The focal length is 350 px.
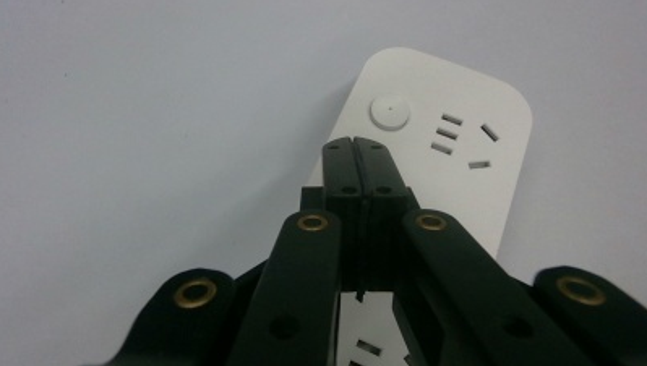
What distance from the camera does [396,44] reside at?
183 millimetres

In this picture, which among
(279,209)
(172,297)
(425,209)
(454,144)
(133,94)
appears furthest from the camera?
(133,94)

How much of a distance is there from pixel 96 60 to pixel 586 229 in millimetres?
248

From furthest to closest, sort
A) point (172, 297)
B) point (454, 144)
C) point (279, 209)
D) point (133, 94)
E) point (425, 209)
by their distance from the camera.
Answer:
point (133, 94) > point (279, 209) > point (454, 144) > point (425, 209) > point (172, 297)

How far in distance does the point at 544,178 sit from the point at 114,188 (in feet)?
0.635

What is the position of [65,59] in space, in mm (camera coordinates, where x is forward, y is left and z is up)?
(184, 134, 65)

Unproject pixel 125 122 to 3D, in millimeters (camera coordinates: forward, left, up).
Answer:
(170, 95, 29)

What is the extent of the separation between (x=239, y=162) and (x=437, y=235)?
0.359 feet

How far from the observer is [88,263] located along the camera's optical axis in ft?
0.482

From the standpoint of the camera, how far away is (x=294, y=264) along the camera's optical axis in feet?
0.214

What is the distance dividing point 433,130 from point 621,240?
0.319ft

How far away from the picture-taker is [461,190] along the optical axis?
0.125 metres

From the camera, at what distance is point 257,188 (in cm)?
15.7

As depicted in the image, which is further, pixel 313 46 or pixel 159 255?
pixel 313 46

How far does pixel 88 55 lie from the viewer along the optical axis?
0.603 feet

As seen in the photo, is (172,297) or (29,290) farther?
(29,290)

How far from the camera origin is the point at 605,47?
0.592ft

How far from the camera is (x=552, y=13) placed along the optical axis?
189mm

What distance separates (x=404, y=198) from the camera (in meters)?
0.084

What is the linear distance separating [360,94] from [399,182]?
0.060 metres

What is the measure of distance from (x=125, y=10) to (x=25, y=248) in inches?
5.21

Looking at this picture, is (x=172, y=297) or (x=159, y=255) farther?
(x=159, y=255)

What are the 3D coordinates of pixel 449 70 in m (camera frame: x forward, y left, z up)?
(0.142, -0.051, 0.046)
